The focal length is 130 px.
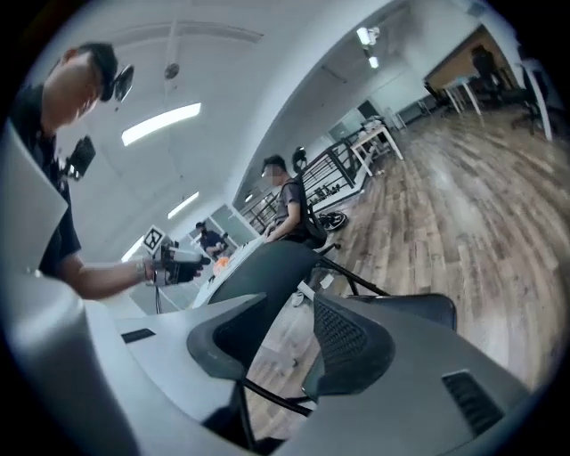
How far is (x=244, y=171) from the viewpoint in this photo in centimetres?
362.2

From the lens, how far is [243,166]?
3523mm

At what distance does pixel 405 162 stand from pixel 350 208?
1.38m

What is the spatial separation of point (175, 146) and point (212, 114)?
3.687 ft

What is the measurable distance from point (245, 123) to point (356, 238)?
3240mm

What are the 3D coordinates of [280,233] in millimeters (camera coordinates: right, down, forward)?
(-58, 46, 1024)

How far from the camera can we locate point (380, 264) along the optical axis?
891 millimetres

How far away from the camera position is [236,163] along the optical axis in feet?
11.67

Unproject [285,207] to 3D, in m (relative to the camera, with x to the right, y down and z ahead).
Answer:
(-0.026, -0.170, 1.147)

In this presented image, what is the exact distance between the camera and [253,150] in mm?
2973

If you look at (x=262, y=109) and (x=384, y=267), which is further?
(x=262, y=109)

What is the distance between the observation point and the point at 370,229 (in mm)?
1296

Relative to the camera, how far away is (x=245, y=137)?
110.75 inches

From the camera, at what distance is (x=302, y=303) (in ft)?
4.00

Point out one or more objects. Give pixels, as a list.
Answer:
- thin chair rod (277, 398)
- backrest (268, 272)

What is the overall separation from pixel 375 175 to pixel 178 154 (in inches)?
179.50

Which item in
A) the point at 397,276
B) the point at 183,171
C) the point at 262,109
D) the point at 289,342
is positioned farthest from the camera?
the point at 183,171

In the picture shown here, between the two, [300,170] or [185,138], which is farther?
[185,138]
